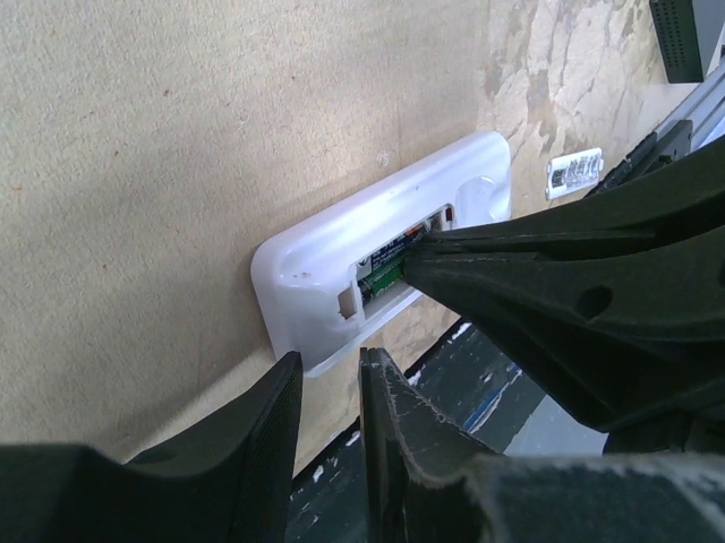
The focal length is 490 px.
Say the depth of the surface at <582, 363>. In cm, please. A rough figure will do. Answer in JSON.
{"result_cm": 13}

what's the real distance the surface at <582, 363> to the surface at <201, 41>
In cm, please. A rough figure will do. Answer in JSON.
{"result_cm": 13}

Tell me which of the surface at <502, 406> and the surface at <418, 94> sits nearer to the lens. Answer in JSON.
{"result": "surface at <418, 94>"}

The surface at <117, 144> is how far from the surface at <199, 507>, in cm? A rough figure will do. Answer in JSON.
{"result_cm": 10}

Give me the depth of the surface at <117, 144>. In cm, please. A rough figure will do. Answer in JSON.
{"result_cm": 12}

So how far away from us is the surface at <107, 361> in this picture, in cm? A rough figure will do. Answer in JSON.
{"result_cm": 12}

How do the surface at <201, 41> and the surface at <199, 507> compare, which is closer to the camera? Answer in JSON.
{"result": "surface at <199, 507>"}

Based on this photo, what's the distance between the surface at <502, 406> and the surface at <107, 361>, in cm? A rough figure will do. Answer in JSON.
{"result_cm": 23}

